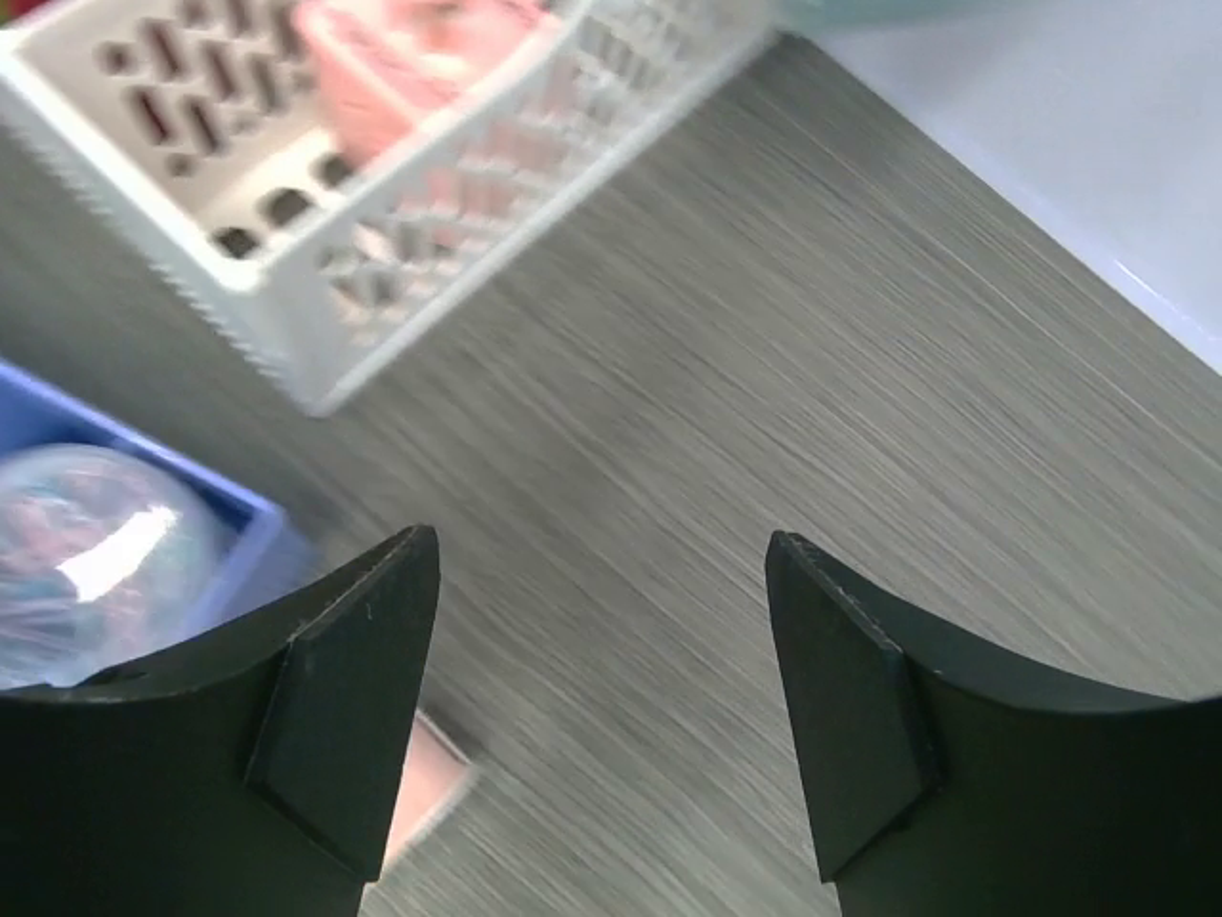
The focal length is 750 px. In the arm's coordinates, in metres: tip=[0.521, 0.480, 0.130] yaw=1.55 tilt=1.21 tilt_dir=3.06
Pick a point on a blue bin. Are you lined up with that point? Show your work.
Blue bin: at (270, 558)
Where the gripper would land if lowered straight down: (554, 613)
Offset right in the picture ≈ -0.077 m
Offset up in the picture ≈ 0.006 m
Picture right, in the arm's axes = (cos(yaw), sin(yaw)) = (cos(1.55), sin(1.55)) = (0.021, 1.000)
Picture up, in the arm's axes = (-sin(yaw), cos(yaw)) = (-1.000, 0.021)
Move = offset right × picture right + offset up × picture up = -0.077 × (0.021, 1.000) + 0.006 × (-1.000, 0.021) = (-0.008, -0.077) m
Target = tip + move = (0.521, 0.480) + (-0.008, -0.077) = (0.513, 0.403) m
Length of the move = √((-0.008)² + (-0.077)²) = 0.077 m
Lined up (within 0.02 m)? 0.077 ≥ 0.02, so no
